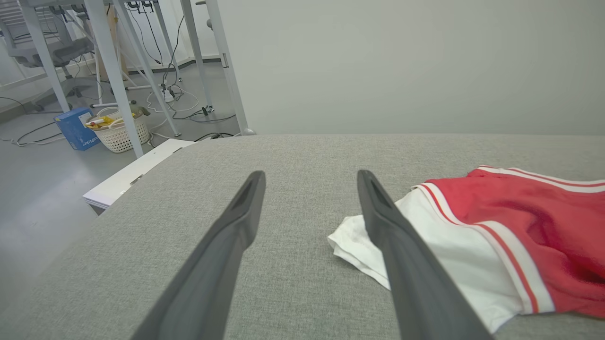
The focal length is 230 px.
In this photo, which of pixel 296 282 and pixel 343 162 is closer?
pixel 296 282

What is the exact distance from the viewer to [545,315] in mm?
139

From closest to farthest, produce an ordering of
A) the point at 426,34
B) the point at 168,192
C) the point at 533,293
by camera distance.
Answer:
the point at 533,293 < the point at 168,192 < the point at 426,34

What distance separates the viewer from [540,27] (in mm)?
412

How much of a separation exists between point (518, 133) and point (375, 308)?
24.72 inches

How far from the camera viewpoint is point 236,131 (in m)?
1.276

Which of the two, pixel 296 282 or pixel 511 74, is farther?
pixel 511 74

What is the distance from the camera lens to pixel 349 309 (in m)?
0.158

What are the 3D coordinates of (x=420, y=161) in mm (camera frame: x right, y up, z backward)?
(149, 1, -286)

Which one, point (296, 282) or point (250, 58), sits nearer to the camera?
point (296, 282)

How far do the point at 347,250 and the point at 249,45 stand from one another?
533 mm

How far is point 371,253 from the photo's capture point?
0.181 m

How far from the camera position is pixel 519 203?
168 millimetres

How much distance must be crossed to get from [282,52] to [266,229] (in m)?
0.458

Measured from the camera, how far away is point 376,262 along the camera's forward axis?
0.582 feet

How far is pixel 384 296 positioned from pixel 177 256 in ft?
0.600

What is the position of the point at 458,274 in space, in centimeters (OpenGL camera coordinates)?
(11.4, -8.2, -16.3)

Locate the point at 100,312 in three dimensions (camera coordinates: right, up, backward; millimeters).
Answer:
(-162, -122, -176)

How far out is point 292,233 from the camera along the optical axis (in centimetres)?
21.5

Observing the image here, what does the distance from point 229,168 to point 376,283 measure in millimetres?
233

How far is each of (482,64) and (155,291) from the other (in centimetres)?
65.8

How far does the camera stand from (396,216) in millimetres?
76

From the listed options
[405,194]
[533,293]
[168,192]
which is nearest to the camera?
[533,293]
